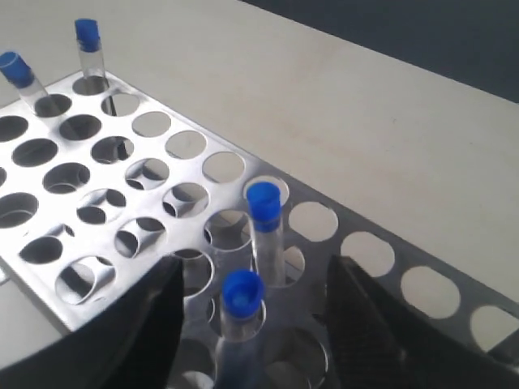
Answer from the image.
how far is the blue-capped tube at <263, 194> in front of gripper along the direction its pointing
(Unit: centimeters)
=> roughly 2.4 centimeters
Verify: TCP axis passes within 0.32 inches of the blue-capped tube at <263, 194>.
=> no
